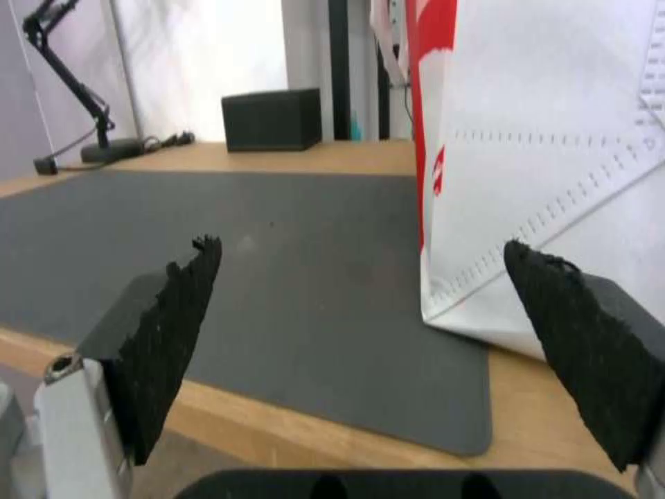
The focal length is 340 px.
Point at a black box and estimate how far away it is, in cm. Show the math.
Pixel: (267, 120)
Edge pixels: (224, 125), (320, 118)
Span in the image = sqrt((320 - 224)^2 + (125 - 118)^2) = 96 px
Physical span ≈ 22.9 cm
Distance = focal length * physical span / span in the image = 340 * 22.9 / 96 = 81.1 cm
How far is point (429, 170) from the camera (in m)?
0.233
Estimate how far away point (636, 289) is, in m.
0.170
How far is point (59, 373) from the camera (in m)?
0.071
